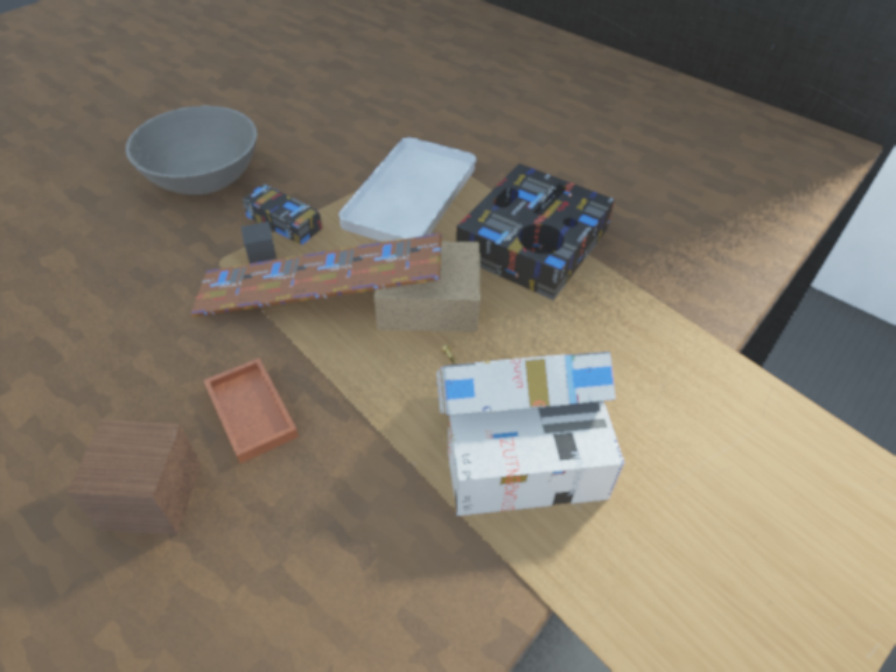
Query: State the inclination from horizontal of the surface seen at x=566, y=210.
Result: roughly 1 degree
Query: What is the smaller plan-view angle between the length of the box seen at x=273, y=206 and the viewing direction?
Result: roughly 56 degrees
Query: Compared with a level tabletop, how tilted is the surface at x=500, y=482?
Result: roughly 88 degrees
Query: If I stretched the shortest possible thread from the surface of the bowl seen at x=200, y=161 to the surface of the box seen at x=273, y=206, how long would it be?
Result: roughly 3.1cm
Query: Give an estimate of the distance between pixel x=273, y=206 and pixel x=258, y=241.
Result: roughly 5.5cm
